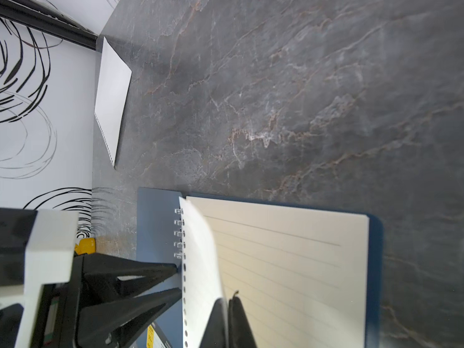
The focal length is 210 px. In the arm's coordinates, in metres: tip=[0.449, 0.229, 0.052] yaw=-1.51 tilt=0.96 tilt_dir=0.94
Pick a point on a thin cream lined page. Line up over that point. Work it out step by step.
Thin cream lined page: pixel (293, 254)
Going straight down, the gripper lands at: (279, 285)
Offset right in the image ≈ 0.009 m
Offset up in the image ≈ 0.018 m
Image right, in the arm's axes = (cos(yaw), sin(yaw)) = (cos(-1.51), sin(-1.51)) = (0.061, -0.998)
Image up, in the arm's axes = (-sin(yaw), cos(yaw)) = (0.998, 0.061)
Move = offset right × image right + offset up × image up = 0.009 × (0.061, -0.998) + 0.018 × (0.998, 0.061) = (0.019, -0.008) m
New position = tip + move = (0.449, 0.229) + (0.019, -0.008) = (0.468, 0.221) m
Distance to move = √(0.019² + (-0.008)²) = 0.021 m
Already lined up (within 0.02 m)? 0.021 ≥ 0.02, so no
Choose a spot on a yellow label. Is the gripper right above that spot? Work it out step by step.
Yellow label: pixel (150, 344)
Going straight down, the gripper lands at: (279, 285)
Offset right in the image ≈ -0.200 m
Offset up in the image ≈ -0.119 m
Image right, in the arm's axes = (cos(yaw), sin(yaw)) = (cos(-1.51), sin(-1.51)) = (0.061, -0.998)
Image up, in the arm's axes = (-sin(yaw), cos(yaw)) = (0.998, 0.061)
Move = offset right × image right + offset up × image up = -0.200 × (0.061, -0.998) + (-0.119) × (0.998, 0.061) = (-0.131, 0.192) m
New position = tip + move = (0.449, 0.229) + (-0.131, 0.192) = (0.318, 0.421) m
Distance to move = √((-0.131)² + 0.192²) = 0.232 m
Lined up (within 0.02 m)? 0.232 ≥ 0.02, so no
